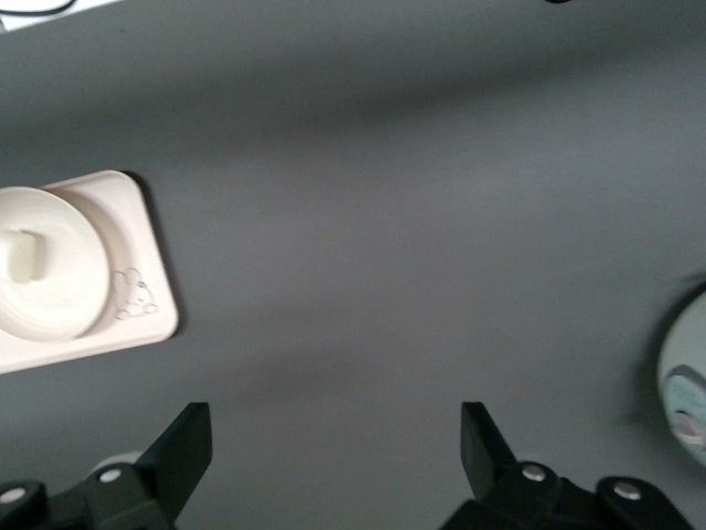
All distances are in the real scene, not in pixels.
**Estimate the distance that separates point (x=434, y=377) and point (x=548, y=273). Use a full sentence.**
Point (x=548, y=273) lies at a distance from point (x=434, y=377) of about 192mm.

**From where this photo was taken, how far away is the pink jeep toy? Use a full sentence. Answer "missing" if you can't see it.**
missing

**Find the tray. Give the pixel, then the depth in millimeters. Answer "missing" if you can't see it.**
(x=150, y=320), 558mm

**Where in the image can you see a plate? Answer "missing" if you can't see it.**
(x=66, y=304)

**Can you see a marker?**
no

